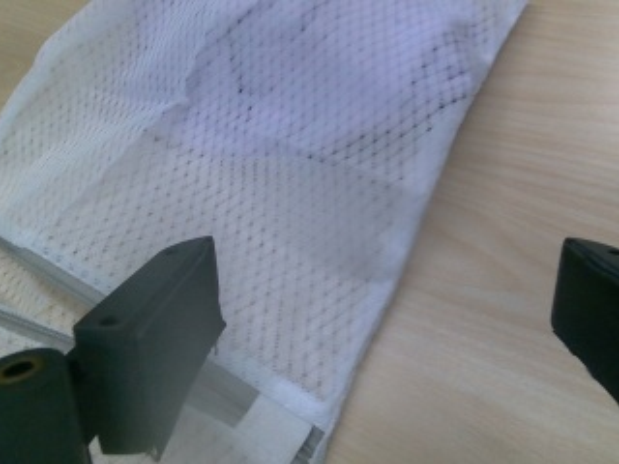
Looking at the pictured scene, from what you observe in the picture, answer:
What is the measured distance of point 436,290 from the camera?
6.91 inches

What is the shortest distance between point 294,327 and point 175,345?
10.3 cm

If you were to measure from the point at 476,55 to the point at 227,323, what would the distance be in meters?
0.180

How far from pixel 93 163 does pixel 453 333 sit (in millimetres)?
215

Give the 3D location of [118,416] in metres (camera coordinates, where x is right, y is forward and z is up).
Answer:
(-0.030, 0.070, -0.030)

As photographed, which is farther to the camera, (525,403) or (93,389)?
(525,403)

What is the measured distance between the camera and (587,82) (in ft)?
0.694

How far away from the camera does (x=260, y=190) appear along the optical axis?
0.214 meters

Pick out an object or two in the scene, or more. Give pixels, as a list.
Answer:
- mesh (308, 163)

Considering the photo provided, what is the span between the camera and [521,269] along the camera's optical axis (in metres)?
0.171

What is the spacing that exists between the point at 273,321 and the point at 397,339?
53 mm

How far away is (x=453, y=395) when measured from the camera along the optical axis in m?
0.154

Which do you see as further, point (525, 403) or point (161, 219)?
point (161, 219)

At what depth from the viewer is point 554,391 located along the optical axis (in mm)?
146

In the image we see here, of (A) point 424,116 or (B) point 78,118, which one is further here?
(B) point 78,118

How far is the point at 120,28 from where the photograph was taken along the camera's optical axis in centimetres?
27.9

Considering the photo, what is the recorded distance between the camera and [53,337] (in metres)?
0.203

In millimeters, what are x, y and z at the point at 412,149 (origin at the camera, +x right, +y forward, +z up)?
(48, 193, 38)
